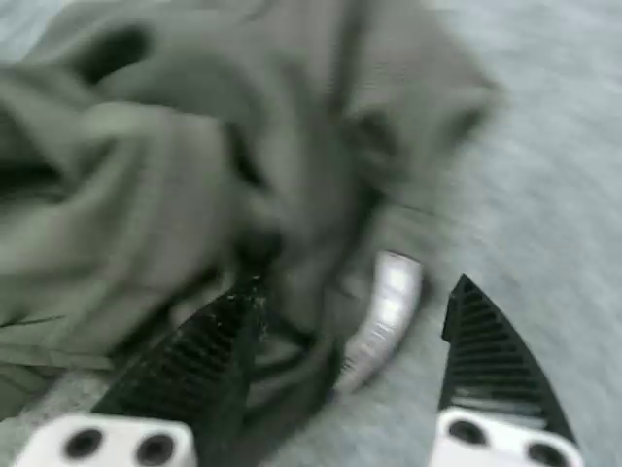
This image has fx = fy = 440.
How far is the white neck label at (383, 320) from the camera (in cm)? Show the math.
Real size ≈ 5.4 cm
Opposite edges: (361, 384), (406, 256)
Size in the image = √((406 - 361)² + (384 - 256)²) = 136 px
Depth = focal length · real size / size in the image = 440 · 5.4 / 136 = 17.5 cm
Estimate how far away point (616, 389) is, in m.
0.183
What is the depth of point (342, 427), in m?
0.180
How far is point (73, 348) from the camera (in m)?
0.142
